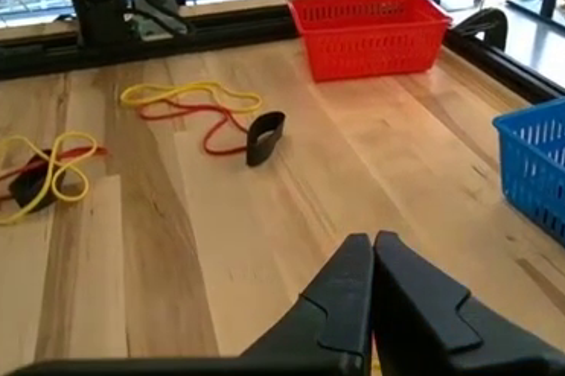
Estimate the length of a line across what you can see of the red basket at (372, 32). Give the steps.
Physical span ~ 13.9 cm
Edge pixels: (305, 39), (446, 26)
Span in pixels = sqrt((446 - 305)**2 + (39 - 26)**2) = 142 px
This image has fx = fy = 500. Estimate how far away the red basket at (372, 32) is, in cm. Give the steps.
Distance = focal length * physical span / span in pixels = 500 * 13.9 / 142 = 48.9 cm
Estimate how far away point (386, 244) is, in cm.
9.7
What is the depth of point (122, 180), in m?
0.37
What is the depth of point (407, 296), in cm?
7.4
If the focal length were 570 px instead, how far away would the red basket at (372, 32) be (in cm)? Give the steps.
Distance = focal length * physical span / span in pixels = 570 * 13.9 / 142 = 55.8 cm
